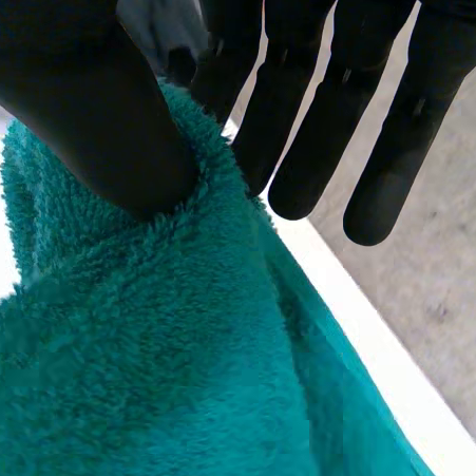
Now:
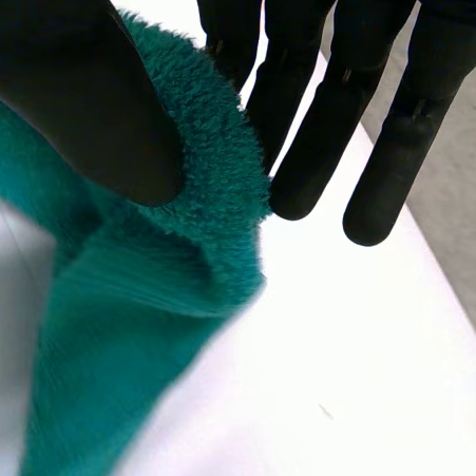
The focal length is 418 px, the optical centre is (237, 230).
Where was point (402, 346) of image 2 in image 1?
out of view
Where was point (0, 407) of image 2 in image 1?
out of view
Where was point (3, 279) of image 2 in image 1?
out of view
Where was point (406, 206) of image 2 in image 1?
[448, 407]
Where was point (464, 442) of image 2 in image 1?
out of view
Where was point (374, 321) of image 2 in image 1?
out of view
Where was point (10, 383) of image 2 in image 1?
out of view
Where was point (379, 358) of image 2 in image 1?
out of view
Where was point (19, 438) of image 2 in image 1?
out of view
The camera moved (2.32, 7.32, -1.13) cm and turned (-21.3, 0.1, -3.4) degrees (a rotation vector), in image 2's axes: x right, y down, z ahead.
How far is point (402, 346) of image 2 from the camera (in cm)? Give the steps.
Match in image 1: out of view, so can't triangulate
Estimated depth ≈ 44.0 cm
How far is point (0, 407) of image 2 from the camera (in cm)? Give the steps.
Match in image 1: out of view, so can't triangulate
Estimated depth ≈ 17.8 cm
